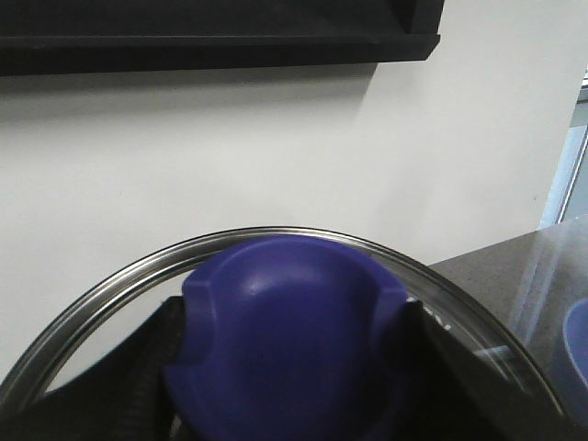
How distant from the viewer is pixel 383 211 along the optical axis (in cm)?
56.5

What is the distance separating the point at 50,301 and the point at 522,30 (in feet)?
1.943

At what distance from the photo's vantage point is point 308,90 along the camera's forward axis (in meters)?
0.443

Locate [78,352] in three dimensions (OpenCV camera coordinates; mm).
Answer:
(-39, 27, 83)

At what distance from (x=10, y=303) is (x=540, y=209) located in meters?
0.747

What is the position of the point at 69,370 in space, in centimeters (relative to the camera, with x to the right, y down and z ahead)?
(-3.8, 2.8, 7.7)

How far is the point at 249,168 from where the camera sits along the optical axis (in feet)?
1.457

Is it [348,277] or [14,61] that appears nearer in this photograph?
[348,277]

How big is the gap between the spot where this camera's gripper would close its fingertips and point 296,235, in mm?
26

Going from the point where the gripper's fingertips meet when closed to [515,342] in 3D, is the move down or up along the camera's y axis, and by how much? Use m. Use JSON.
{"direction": "down", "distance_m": 0.019}

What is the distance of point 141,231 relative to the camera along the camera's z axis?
412mm

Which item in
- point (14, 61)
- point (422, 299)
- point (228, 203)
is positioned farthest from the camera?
point (228, 203)

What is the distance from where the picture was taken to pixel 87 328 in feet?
0.541

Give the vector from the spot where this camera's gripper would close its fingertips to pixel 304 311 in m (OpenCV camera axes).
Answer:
(0.003, -0.005, -0.001)

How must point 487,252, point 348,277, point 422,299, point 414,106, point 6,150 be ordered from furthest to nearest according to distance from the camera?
1. point 487,252
2. point 414,106
3. point 6,150
4. point 422,299
5. point 348,277

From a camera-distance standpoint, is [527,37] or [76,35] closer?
[76,35]

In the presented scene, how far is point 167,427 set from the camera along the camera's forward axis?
0.096 m

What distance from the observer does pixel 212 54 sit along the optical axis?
12.37 inches

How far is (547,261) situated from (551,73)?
0.271 m

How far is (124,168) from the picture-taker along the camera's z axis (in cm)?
38.2

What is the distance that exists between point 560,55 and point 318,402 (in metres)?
0.668

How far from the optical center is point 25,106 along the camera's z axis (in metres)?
0.327

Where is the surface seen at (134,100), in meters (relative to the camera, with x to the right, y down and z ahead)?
(-0.128, -0.081, 0.364)

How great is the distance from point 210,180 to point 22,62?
0.636ft

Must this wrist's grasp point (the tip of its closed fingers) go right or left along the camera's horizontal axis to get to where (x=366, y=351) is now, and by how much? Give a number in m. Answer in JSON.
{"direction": "right", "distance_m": 0.017}

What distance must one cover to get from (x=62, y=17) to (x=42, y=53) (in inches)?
1.01

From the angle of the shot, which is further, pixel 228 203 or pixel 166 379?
pixel 228 203
